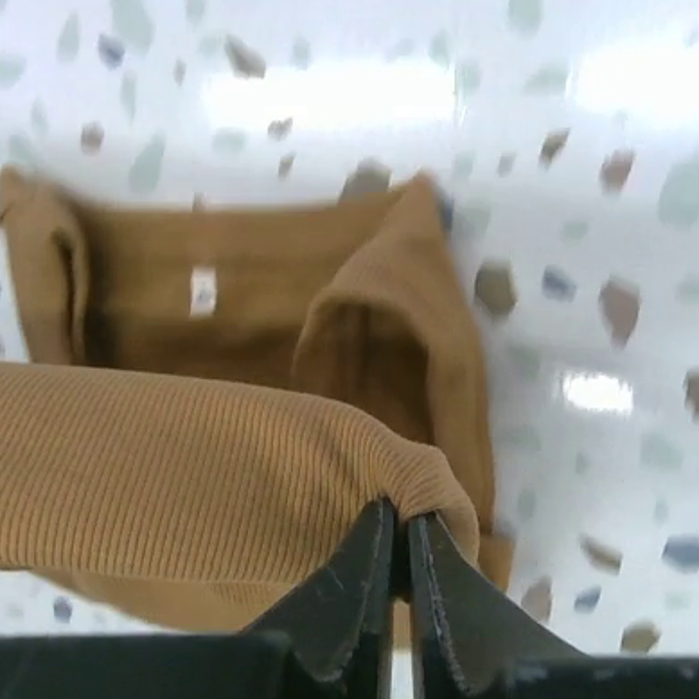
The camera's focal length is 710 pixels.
**Question:** Is the closest approach of the TCP's axis to the tan cloth located at column 175, row 498 within 30 mm?
**Answer:** no

